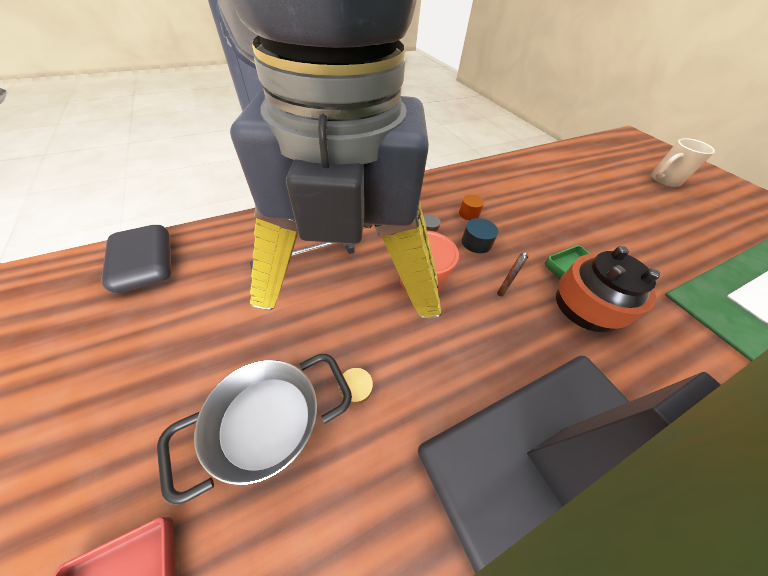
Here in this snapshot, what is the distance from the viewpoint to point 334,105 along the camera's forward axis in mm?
112

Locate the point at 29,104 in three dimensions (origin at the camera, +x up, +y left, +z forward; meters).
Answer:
(1.586, 3.065, 2.468)

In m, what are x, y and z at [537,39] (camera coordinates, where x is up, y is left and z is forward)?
(2.146, -1.326, 2.465)

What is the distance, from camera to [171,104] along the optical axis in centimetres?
261.6

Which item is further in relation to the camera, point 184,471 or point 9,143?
point 9,143

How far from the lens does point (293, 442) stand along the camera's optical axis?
1.035 ft

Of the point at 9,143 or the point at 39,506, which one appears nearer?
the point at 39,506

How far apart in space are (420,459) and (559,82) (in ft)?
10.478

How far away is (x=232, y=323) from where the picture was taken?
426 mm

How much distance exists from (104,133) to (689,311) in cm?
344.9

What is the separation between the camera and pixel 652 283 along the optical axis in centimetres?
39.7

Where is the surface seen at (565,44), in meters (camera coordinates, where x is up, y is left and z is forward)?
(1.951, -1.454, 2.287)

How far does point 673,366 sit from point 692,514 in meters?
0.504

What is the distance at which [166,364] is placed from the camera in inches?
15.07

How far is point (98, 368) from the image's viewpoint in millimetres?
375

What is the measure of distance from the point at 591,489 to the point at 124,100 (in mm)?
3944

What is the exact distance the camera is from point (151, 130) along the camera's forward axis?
2299 mm

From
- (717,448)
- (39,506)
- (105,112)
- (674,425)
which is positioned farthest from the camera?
(105,112)

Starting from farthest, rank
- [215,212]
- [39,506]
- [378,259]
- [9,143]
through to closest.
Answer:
[9,143], [215,212], [378,259], [39,506]

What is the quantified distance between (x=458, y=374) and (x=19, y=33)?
477.4 centimetres

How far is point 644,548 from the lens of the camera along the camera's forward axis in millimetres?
65

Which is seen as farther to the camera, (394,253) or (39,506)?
(39,506)

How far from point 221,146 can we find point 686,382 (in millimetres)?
2738
